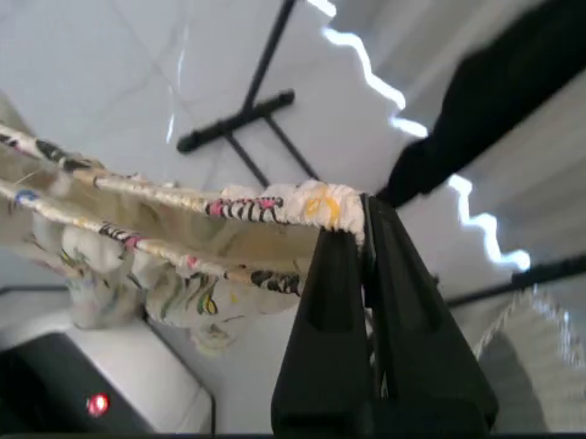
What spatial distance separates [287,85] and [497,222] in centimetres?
86.4

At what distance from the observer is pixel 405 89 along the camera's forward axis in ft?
4.46

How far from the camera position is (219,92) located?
113.5 centimetres

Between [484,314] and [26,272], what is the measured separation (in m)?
0.92

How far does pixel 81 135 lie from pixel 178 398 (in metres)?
0.67

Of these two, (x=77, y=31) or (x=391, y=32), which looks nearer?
(x=77, y=31)

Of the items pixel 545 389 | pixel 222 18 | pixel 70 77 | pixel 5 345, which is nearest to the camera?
pixel 5 345

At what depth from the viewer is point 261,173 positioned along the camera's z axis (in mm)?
1098

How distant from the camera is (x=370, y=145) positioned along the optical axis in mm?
1280

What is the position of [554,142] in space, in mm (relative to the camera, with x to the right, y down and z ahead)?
(756, -224, 1070)

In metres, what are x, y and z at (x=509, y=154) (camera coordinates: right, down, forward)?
(0.691, -0.209, 1.199)

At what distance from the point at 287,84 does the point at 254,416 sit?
3.079ft

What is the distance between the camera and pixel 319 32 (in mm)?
1363

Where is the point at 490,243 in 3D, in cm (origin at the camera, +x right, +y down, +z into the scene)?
(68.4, 8.3, 131.2)

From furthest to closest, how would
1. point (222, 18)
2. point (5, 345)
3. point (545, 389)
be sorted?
point (222, 18) > point (545, 389) > point (5, 345)

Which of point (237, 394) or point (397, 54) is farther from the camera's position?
point (397, 54)

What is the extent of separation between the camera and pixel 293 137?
118.0 cm

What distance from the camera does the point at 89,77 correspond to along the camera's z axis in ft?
3.31

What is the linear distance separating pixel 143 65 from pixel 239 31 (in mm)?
334

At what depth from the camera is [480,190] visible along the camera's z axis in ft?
4.38

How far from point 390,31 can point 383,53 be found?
0.08 metres

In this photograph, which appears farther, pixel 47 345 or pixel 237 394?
pixel 237 394

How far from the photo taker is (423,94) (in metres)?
1.30
